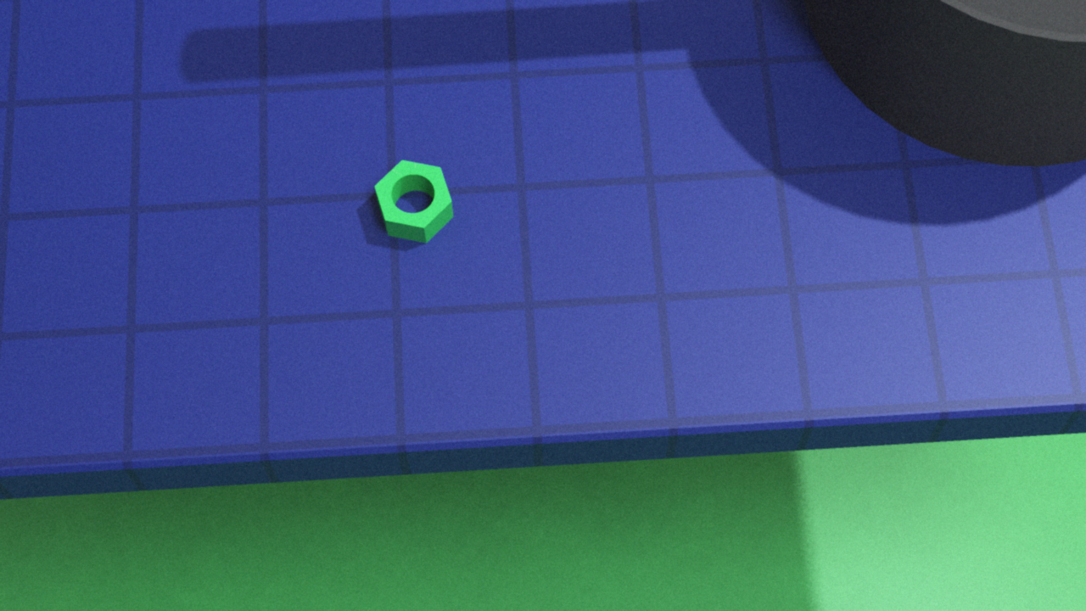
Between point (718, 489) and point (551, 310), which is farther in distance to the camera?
point (718, 489)

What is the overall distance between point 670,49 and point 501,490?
0.712 meters

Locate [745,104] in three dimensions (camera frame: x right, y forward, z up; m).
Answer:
(0.079, 0.723, 0.078)

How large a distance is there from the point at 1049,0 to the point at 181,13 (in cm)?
34.5

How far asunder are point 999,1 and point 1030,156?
7.2 centimetres

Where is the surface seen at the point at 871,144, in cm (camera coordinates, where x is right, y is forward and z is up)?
(12.7, 71.6, 6.2)

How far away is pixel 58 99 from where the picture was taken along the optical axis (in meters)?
0.726

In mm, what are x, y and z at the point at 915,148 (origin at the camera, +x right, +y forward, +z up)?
(143, 715, 61)

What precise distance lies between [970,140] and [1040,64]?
6.4 cm

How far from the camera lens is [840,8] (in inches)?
27.32

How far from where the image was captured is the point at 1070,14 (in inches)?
28.88

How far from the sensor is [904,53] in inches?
26.49

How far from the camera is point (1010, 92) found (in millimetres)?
661

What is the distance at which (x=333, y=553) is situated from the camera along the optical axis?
1.380 meters

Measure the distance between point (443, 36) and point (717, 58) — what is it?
0.357 feet

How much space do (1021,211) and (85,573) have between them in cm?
88.0

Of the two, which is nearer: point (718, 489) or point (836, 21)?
point (836, 21)

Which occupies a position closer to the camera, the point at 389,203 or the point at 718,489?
the point at 389,203

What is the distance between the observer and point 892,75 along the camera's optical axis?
69.0 cm

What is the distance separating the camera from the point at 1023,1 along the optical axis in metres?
0.736

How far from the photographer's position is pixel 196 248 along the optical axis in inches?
27.58
